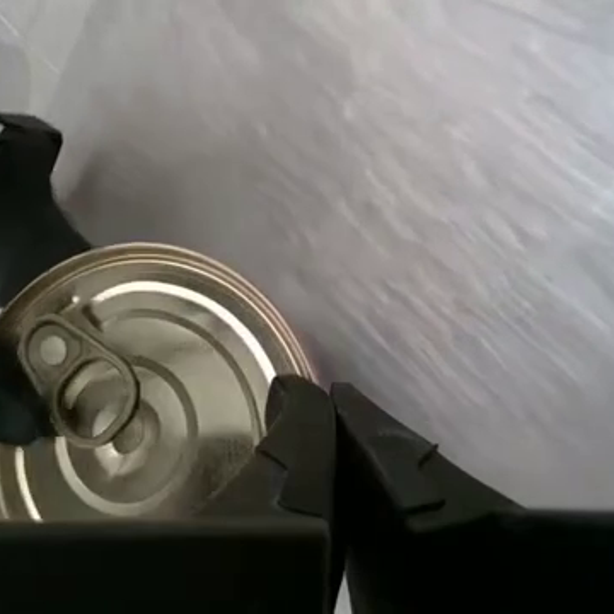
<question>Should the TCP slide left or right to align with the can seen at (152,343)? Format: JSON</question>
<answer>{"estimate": "left"}</answer>
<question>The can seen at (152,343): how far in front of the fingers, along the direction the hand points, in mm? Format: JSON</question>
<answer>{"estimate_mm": 21}</answer>
